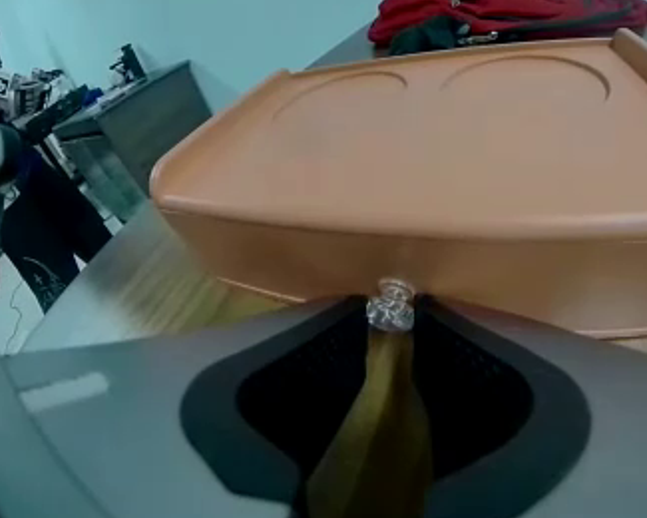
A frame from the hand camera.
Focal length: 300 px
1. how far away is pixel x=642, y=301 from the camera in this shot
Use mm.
71
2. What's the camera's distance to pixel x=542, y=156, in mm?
76
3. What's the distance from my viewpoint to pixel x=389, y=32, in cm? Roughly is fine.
39
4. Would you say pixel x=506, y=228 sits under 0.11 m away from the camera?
yes
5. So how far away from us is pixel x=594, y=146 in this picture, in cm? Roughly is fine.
7
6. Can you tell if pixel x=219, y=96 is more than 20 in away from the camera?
yes
